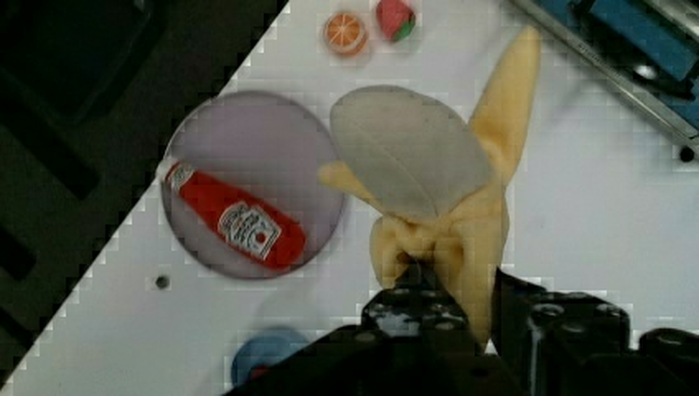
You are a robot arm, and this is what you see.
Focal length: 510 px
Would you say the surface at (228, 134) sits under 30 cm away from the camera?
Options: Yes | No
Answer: No
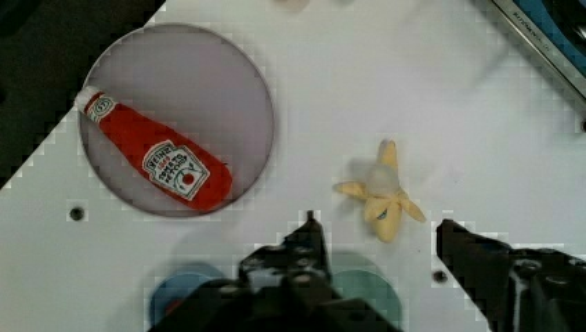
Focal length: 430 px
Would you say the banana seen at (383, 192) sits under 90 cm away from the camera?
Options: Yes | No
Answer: Yes
